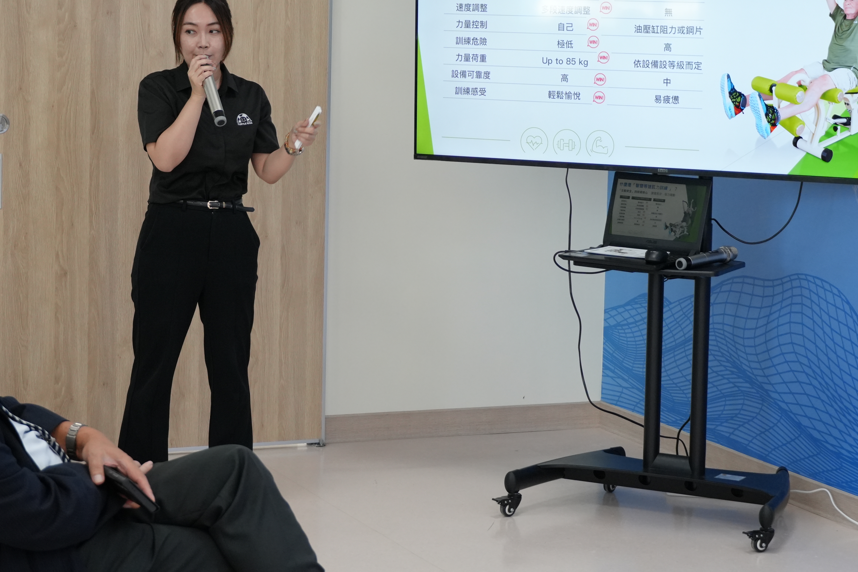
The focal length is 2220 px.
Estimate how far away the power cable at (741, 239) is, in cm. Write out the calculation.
Opposite edges: (711, 220), (803, 183)
Actual size across the line of sight ≈ 29.8 cm
Apparent size = √((803 − 711)² + (220 − 183)²) = 99 px
Distance = focal length × actual size ÷ apparent size = 2220 × 29.8 ÷ 99 = 668.2 cm
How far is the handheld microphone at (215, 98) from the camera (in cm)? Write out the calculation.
Opposite edges: (206, 77), (223, 126)
Actual size across the line of sight ≈ 14.1 cm
Apparent size = √((223 − 206)² + (126 − 77)²) = 52 px
Distance = focal length × actual size ÷ apparent size = 2220 × 14.1 ÷ 52 = 602.0 cm
